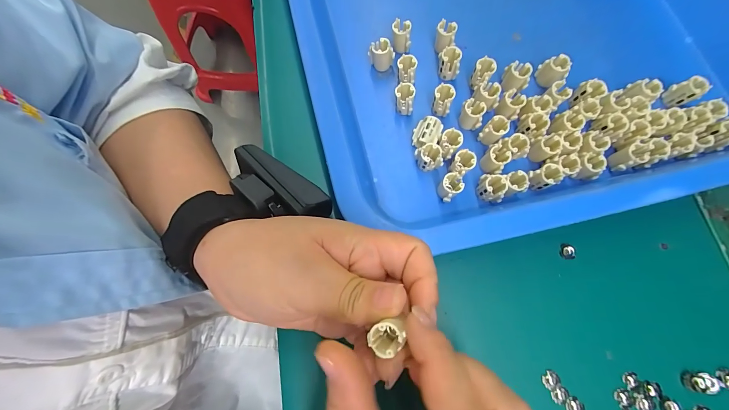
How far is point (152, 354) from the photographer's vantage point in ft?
0.550

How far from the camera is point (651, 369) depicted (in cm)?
19.2

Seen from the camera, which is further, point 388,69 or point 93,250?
point 388,69

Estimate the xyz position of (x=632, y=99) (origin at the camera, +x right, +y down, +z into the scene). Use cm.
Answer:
(18.6, -7.3, 21.6)

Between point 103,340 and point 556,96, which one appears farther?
point 556,96

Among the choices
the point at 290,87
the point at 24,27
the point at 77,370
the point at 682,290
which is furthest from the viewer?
the point at 290,87

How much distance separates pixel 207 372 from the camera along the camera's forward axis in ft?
0.761

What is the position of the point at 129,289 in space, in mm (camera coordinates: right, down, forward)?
(-117, 42, 155)

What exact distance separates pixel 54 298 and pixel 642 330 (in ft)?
1.047

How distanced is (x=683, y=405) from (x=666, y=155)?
156mm

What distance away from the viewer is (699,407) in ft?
0.609

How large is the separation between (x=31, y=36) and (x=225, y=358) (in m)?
0.243

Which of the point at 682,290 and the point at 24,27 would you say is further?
the point at 682,290

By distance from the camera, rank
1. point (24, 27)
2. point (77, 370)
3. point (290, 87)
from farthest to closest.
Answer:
point (290, 87) > point (24, 27) > point (77, 370)

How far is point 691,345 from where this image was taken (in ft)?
0.644

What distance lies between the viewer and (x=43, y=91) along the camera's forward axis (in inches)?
6.98

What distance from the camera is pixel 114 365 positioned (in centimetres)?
15.3

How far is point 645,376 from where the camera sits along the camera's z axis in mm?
191

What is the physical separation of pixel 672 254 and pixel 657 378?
0.273 feet

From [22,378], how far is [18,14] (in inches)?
7.66

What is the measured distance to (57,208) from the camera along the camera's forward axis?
5.43 inches

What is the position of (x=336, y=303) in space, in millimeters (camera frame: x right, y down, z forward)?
(-13, 46, 143)

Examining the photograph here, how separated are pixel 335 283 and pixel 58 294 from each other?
11.7 cm
